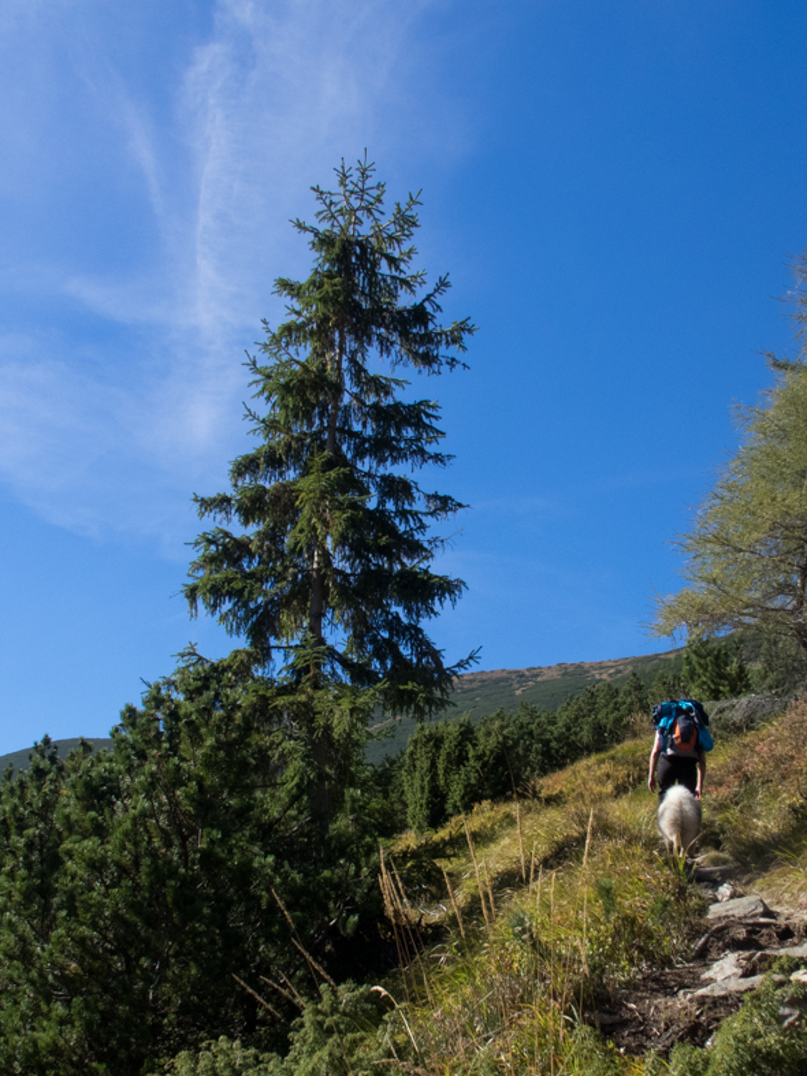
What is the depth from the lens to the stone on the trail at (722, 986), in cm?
392.8
